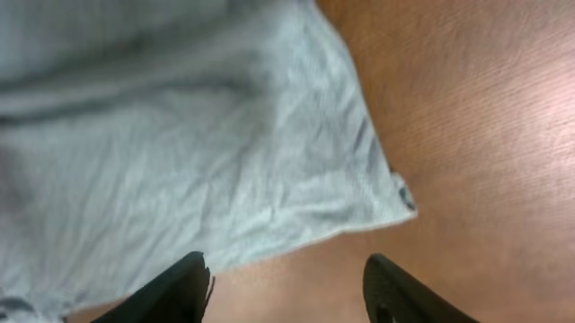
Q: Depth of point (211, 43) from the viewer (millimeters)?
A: 152 mm
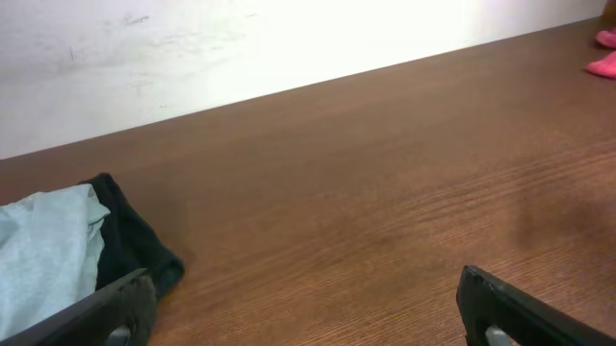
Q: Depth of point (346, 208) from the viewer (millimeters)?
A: 345 mm
